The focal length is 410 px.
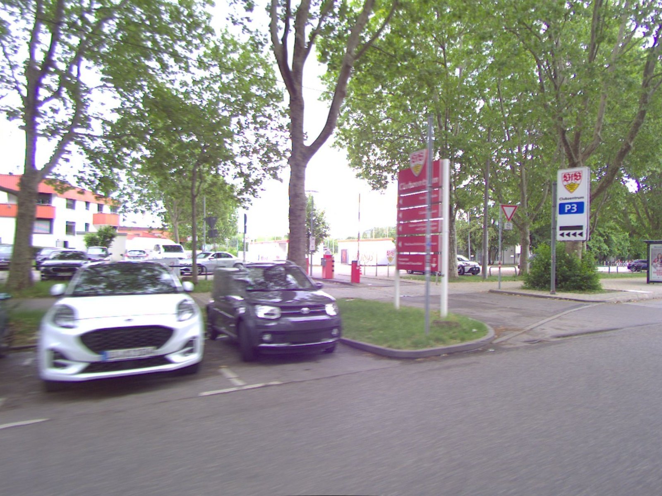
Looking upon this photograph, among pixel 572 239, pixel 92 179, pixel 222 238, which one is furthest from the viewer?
pixel 222 238

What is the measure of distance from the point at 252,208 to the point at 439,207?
180ft

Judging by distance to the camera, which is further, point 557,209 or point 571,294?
point 557,209

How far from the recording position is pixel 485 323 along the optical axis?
347 inches

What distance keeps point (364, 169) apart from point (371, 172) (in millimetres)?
3361

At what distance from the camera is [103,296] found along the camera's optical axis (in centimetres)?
504

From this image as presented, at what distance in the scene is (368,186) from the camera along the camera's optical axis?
29.3 meters

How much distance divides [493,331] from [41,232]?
4544cm

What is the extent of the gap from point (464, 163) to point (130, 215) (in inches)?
1134

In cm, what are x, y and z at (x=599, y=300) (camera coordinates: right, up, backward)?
(925, -174, -1397)

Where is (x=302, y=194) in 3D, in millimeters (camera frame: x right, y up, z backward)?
(-770, 1408, -11142)

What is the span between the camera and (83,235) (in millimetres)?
35297

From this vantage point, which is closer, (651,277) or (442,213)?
(442,213)

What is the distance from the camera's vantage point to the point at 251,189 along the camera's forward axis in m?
20.2

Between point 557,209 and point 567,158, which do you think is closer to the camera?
point 557,209

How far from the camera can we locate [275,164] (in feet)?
62.9

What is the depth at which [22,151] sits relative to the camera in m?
13.9

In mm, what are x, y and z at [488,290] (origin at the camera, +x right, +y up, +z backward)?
(6679, -1718, -17181)

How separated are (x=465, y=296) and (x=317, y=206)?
29.1 m

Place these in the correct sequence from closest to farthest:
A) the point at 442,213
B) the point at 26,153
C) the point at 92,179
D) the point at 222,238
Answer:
the point at 442,213
the point at 26,153
the point at 92,179
the point at 222,238

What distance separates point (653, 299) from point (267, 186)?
16462mm

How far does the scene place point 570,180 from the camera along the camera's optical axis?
15.7 m

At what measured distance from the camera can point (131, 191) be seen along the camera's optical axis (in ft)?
117
